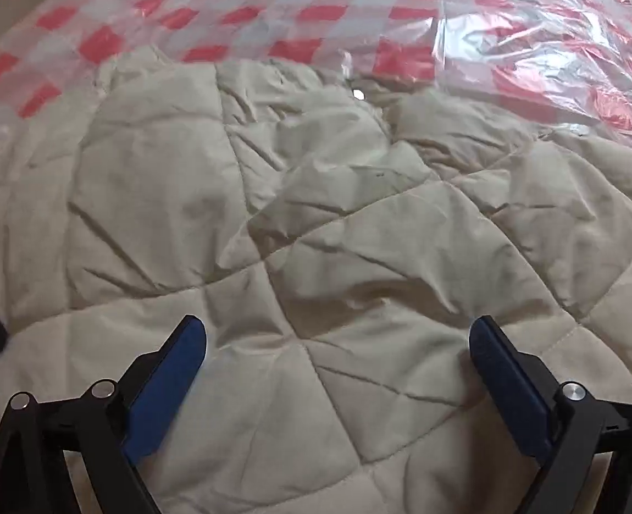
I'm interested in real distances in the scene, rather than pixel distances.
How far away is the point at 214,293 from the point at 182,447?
64mm

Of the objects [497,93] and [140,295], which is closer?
[140,295]

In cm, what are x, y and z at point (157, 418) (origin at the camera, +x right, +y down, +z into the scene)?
(-4.6, 4.7, 8.1)

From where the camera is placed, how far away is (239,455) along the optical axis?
0.10 m

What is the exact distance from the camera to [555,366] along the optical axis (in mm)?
101

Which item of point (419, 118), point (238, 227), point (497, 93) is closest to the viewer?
point (238, 227)

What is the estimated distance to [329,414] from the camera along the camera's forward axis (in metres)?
0.11

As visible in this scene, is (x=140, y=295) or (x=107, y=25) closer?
(x=140, y=295)

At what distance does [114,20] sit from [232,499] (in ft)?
1.71

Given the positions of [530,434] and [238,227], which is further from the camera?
[238,227]

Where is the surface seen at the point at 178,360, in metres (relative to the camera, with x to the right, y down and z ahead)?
(-0.044, 0.034, 0.099)

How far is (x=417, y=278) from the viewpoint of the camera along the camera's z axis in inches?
4.95

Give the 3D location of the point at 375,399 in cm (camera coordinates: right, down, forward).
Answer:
(2.0, 5.1, 11.1)

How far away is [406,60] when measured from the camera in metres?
0.26

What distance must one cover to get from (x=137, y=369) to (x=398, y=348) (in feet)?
0.29

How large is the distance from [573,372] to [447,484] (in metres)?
0.06

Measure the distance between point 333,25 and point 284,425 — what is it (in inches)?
14.73

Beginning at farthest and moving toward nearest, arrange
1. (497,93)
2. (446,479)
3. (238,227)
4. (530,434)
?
(497,93) > (238,227) > (446,479) > (530,434)

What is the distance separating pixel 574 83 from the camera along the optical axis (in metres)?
0.23

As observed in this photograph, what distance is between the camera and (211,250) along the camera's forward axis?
141mm

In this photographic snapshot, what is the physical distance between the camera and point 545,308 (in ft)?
0.38

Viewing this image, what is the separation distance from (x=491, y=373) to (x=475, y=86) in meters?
0.25

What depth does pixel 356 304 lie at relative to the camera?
0.13m
